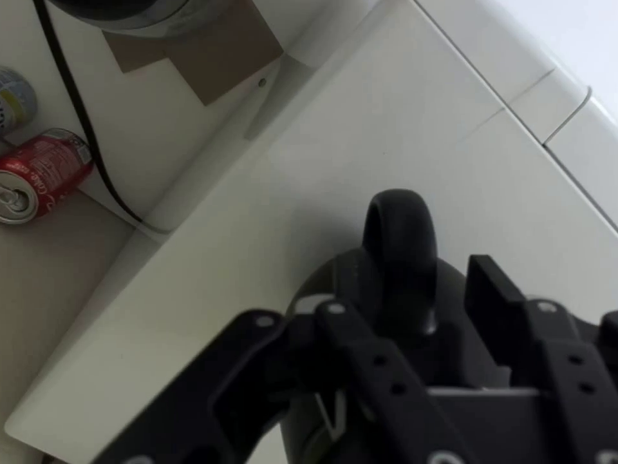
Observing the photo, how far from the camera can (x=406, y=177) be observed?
0.770ft

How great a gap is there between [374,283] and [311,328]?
0.194 feet

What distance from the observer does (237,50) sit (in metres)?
0.49

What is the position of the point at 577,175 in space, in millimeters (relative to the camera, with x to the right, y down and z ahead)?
(137, -29, 237)

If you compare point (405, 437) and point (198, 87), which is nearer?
point (405, 437)

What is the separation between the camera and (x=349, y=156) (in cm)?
22.8

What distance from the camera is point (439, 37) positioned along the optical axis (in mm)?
205

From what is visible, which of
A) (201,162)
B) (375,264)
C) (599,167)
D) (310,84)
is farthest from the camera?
(201,162)

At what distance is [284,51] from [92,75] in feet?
0.68

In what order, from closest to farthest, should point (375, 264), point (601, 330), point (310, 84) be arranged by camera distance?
point (601, 330) → point (375, 264) → point (310, 84)

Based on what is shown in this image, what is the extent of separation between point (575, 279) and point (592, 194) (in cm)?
5.4

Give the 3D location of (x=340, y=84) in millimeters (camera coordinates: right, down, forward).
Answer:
(14, -66, 212)

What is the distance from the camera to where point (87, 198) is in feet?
1.88

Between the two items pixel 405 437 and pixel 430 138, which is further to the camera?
pixel 430 138

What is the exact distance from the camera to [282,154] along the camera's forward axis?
0.23 metres

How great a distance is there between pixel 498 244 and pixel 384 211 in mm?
99

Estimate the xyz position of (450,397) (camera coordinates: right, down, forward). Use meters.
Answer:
(0.028, 0.033, 0.093)

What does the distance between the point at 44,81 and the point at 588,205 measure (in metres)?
0.53

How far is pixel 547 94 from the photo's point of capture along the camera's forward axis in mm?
218

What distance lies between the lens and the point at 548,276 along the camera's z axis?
0.875 feet

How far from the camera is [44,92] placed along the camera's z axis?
1.702 feet

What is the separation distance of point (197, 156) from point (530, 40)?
40.6 centimetres

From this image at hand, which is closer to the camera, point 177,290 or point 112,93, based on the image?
point 177,290
